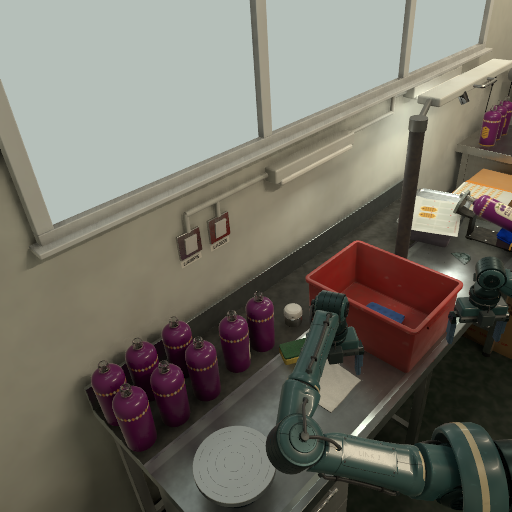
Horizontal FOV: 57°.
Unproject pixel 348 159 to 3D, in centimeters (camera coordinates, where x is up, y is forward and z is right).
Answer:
(39.0, 190.7, 37.4)

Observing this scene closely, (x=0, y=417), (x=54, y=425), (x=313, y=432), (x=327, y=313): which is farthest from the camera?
(x=54, y=425)

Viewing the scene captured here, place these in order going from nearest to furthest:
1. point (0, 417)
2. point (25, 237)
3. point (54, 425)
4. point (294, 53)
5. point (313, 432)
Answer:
point (313, 432)
point (25, 237)
point (0, 417)
point (54, 425)
point (294, 53)

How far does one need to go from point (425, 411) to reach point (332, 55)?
1.616 meters

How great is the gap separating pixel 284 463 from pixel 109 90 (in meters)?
0.868

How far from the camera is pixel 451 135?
2549 mm

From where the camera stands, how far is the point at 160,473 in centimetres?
119.1

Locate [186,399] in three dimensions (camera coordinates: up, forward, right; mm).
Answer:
(-390, 1283, -189)

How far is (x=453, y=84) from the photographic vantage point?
175.3 centimetres

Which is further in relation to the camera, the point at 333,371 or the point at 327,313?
the point at 333,371

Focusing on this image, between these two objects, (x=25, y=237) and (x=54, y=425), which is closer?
(x=25, y=237)

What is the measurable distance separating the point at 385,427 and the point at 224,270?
3.746 feet

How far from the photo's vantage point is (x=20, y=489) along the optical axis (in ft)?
4.327

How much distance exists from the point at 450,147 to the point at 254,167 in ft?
5.084

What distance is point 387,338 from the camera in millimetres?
1384

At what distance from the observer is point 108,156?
1135 millimetres

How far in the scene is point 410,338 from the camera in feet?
4.325

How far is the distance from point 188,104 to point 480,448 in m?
1.020

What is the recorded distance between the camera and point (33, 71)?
0.949 metres

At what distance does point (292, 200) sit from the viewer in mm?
1737

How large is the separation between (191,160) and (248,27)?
1.295 ft

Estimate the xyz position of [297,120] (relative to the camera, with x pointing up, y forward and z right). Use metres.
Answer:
(0.455, 1.584, 0.139)

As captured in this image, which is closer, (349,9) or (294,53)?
(294,53)
